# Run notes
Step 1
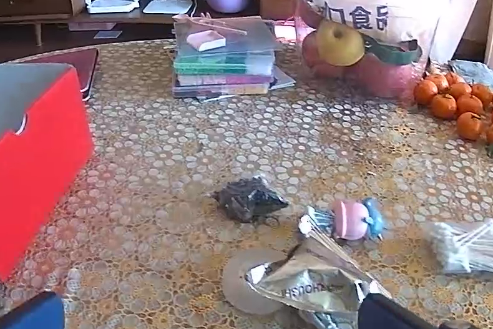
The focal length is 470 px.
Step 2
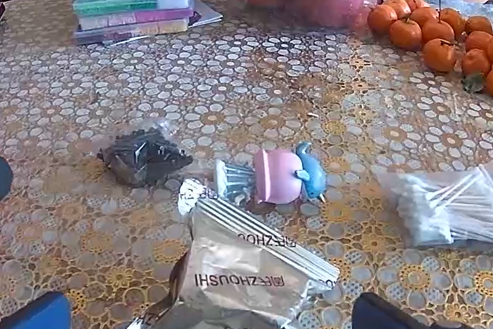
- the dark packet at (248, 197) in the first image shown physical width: 4.7 centimeters.
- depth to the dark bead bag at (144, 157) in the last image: 30.7 centimeters.
